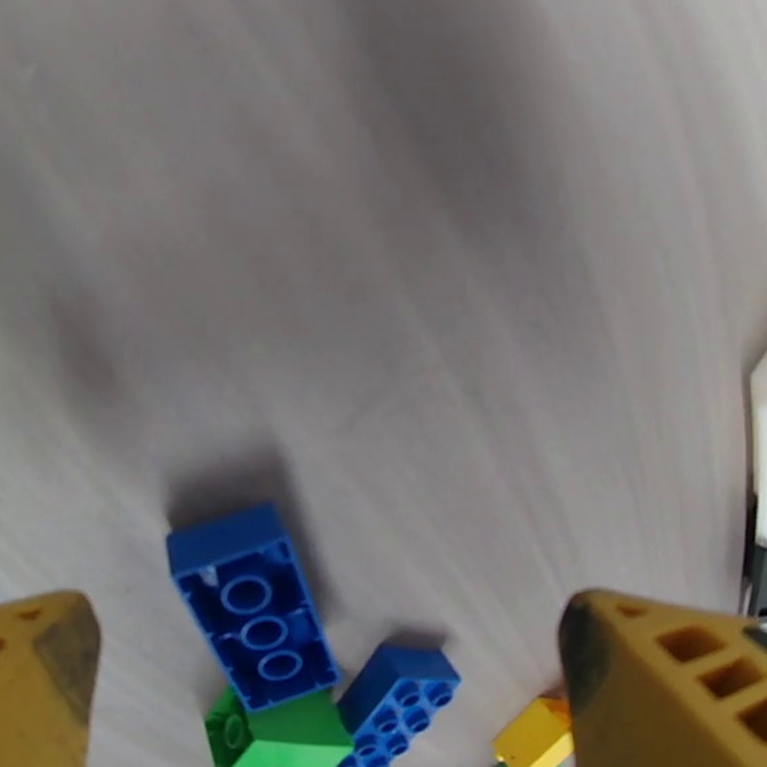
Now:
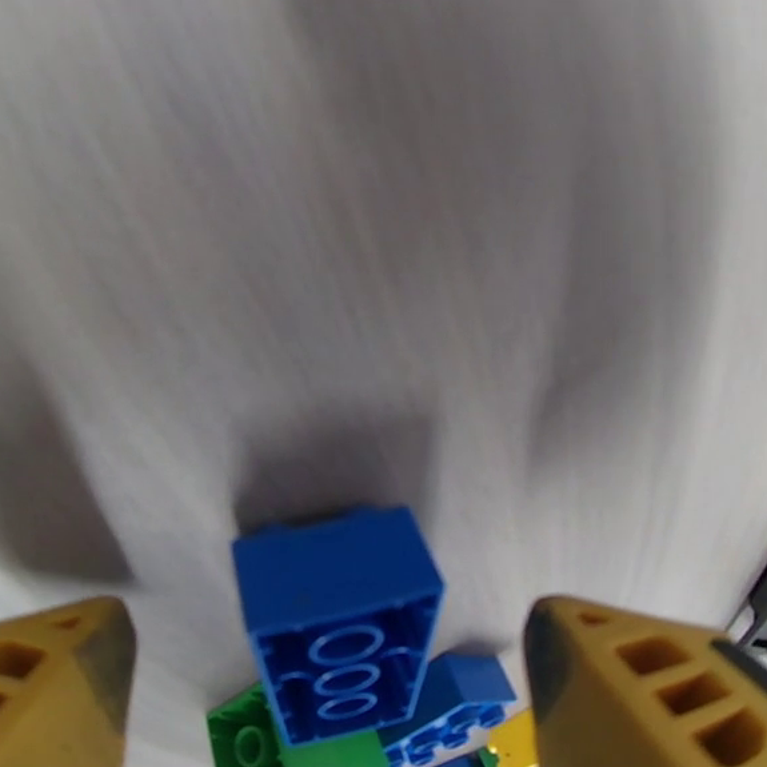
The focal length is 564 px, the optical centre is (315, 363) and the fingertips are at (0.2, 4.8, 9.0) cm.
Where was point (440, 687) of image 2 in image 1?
[382, 670]
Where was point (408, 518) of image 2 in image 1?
[271, 508]
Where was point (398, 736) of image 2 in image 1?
[362, 717]
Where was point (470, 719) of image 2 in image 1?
[412, 694]
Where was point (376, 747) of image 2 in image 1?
[332, 720]
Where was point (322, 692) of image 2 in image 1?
[251, 647]
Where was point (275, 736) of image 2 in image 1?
[243, 710]
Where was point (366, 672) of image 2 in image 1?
[276, 625]
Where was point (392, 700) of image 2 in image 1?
[317, 661]
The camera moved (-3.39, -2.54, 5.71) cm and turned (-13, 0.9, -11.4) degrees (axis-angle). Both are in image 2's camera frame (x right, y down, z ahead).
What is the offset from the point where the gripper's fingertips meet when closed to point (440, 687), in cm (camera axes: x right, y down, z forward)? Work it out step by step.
In image 1: (382, 670)
Lens distortion: small
Without the rotation = (382, 670) rotated by (13, -0.9, 11.4) degrees = (323, 526)
Disparity in y = 526 - 687 = -161 px
Pixels from centre = 526 - 363 = 163 px
Depth = (focal length * move down - pixels from centre * move ahead) / disparity = (564 * (-2.54) - 163 * 5.71) / (-161) = (-1432.56 - 930.73) / (-161) = -2363.29 / (-161) = 14.7 cm
Right of the camera: about 3.9 cm
Down from the camera: about 10.0 cm
Offset = (right, down, depth) - fingertips = (3.9, 10.0, 14.7) - (0.2, 4.8, 9.0) = (3.7, 5.2, 5.7) cm
Between the fingers? no
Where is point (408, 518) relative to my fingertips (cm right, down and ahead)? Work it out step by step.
In image 1: (271, 508)
Lens distortion: small
Without the rotation = (271, 508) rotated by (13, -0.9, 11.4) degrees = (249, 366)
Disparity in x = 249 - 408 = -159 px
Pixels from centre = 249 - 315 = -66 px
Depth = (focal length * move right - pixels from centre * move ahead) / disparity = (564 * (-3.39) - (-66) * 5.71) / (-159) = (-1911.96 - (-376.86)) / (-159) = -1535.1 / (-159) = 9.7 cm
Right of the camera: about 1.7 cm
Down from the camera: about 2.8 cm
Offset = (right, down, depth) - fingertips = (1.7, 2.8, 9.7) - (0.2, 4.8, 9.0) = (1.5, -2.0, 0.7) cm
Between the fingers? maybe
